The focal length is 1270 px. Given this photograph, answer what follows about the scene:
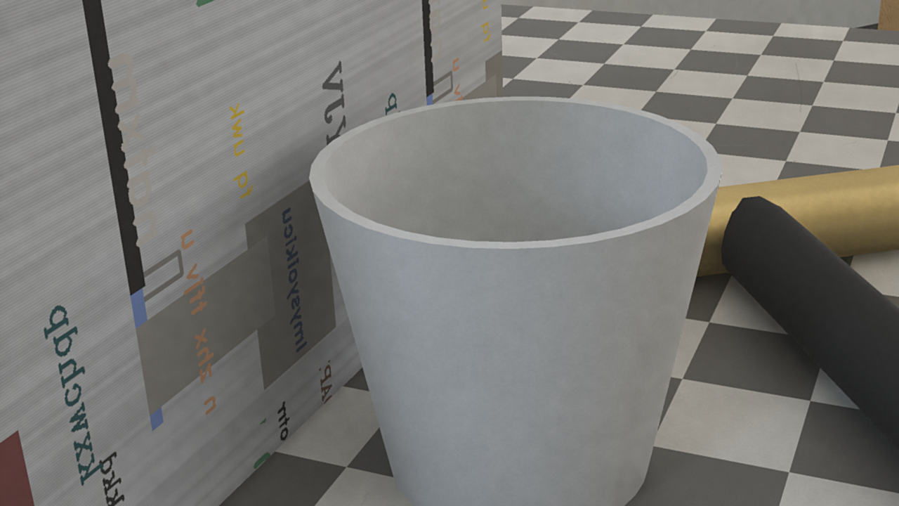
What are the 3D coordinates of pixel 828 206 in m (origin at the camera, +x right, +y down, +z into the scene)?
(0.115, -0.014, 0.386)

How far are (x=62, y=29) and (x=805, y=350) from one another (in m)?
0.206

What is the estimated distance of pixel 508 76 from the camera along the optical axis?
1.921 ft

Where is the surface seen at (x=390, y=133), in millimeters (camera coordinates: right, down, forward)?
(-14, -29, 306)

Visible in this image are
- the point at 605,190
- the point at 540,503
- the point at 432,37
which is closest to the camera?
the point at 540,503

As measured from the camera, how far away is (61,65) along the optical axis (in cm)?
22.6

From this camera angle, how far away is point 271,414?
311 mm

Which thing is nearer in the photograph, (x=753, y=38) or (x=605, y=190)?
(x=605, y=190)

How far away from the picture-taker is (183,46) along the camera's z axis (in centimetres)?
25.7

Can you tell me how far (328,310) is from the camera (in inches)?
12.91

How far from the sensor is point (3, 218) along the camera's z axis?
0.220 m

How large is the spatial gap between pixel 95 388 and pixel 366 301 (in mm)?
57

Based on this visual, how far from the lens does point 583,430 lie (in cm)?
26.7

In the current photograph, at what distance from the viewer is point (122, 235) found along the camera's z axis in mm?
249

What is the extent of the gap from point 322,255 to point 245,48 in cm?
6.4

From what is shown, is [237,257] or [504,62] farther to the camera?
[504,62]

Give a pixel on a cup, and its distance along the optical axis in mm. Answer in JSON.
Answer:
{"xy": [517, 321], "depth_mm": 247}

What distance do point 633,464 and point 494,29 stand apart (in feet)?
0.536
